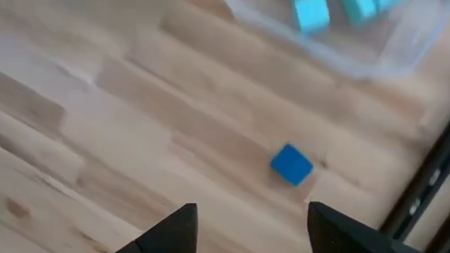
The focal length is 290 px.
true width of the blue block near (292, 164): 4.0 cm
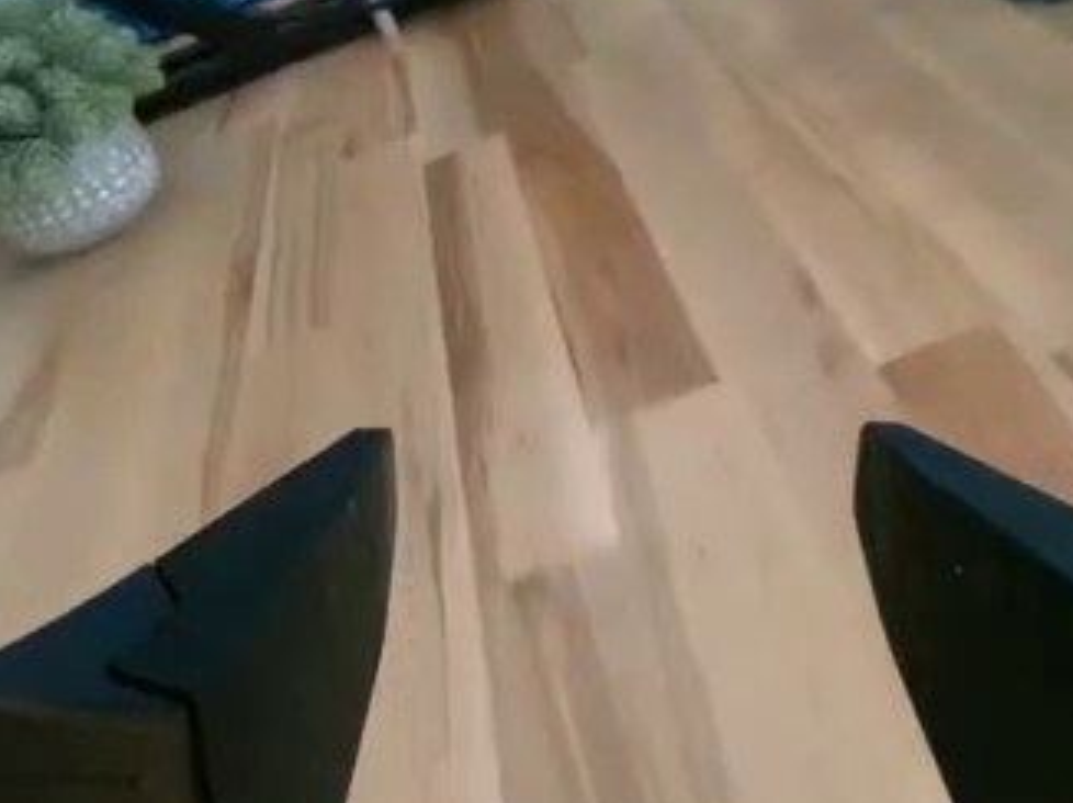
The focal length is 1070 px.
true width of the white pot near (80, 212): 4.3 cm
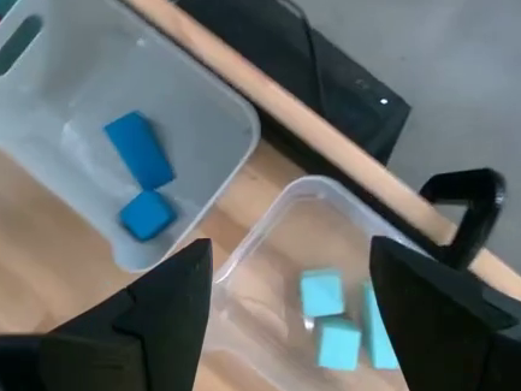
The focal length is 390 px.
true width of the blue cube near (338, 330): 3.2 cm
